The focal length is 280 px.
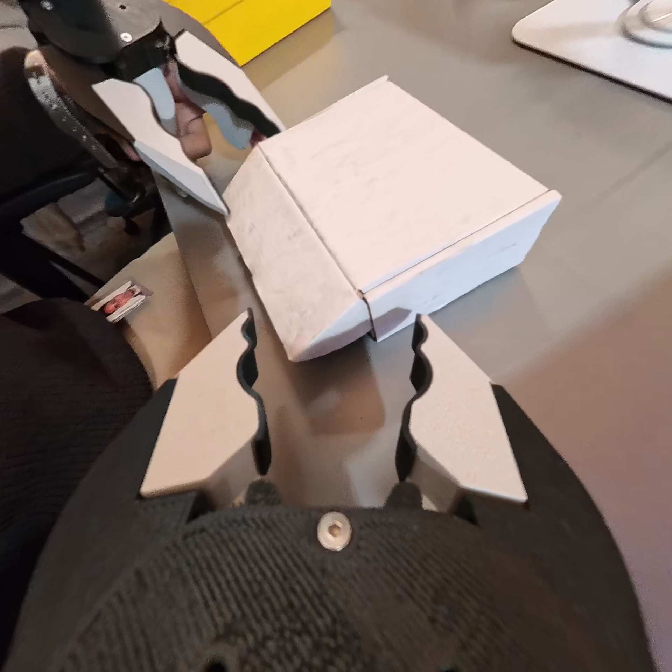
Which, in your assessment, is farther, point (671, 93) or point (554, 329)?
point (671, 93)

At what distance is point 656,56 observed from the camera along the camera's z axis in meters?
0.224

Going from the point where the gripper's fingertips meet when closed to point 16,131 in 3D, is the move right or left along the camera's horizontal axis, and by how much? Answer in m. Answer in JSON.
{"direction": "left", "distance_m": 0.278}

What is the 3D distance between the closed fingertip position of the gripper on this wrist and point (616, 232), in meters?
0.184

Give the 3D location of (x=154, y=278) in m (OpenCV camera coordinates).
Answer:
(-0.222, -0.071, 0.345)

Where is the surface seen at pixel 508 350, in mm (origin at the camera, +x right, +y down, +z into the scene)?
(99, 8, 162)

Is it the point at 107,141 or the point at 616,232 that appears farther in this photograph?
the point at 107,141

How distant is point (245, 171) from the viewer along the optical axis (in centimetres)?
19.7

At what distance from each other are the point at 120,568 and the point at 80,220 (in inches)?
84.32

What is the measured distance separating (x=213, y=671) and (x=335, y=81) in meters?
0.431

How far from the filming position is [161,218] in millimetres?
1320

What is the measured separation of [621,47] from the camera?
0.237 m

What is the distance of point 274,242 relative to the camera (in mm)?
171

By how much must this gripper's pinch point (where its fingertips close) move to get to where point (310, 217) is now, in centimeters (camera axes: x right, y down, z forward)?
(-1.4, -5.2, 0.5)

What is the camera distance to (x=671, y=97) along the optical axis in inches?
8.11

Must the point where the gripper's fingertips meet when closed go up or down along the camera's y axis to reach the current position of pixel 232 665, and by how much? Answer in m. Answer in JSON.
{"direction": "down", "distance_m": 0.057}

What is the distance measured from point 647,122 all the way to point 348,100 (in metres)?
0.218

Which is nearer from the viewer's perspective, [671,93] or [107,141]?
[671,93]

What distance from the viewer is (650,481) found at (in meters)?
0.126

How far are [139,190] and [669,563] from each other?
1785 mm

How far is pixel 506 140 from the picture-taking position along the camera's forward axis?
0.227m

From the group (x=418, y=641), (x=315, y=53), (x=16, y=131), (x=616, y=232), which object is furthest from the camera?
(x=315, y=53)

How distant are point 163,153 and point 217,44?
9.8 centimetres

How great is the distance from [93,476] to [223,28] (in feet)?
1.581

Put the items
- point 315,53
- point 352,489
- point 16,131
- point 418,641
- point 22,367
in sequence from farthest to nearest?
point 315,53, point 16,131, point 22,367, point 352,489, point 418,641

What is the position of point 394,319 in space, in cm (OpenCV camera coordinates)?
(3.3, -0.9, 15.9)

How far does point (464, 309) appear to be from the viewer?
177mm
